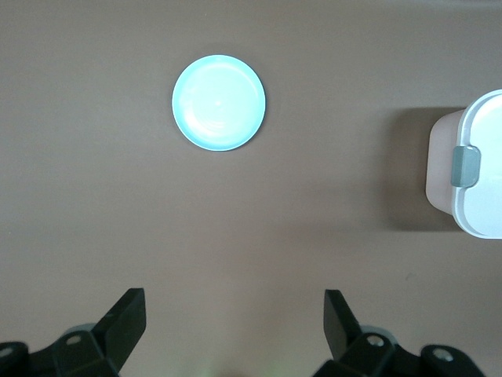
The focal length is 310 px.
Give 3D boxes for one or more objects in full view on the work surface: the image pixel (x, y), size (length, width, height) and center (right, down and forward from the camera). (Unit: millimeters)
- light blue plate: [219, 102]; [182, 181, 15]; [-64, -170, 616] mm

